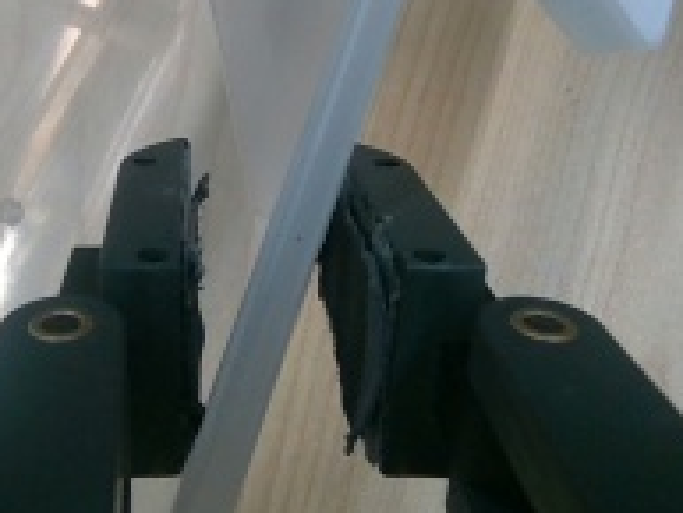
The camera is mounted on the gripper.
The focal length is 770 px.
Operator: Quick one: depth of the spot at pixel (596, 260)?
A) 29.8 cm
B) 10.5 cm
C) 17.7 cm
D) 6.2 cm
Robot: C) 17.7 cm
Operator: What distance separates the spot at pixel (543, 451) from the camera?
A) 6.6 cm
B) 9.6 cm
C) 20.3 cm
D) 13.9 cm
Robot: A) 6.6 cm
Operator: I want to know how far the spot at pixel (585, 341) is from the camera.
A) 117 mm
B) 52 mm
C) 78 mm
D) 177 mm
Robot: C) 78 mm
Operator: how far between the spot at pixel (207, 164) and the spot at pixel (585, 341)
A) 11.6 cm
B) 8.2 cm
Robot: A) 11.6 cm
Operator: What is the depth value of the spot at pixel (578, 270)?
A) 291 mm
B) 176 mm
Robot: B) 176 mm
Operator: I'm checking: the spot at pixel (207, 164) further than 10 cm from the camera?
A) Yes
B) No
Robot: A) Yes
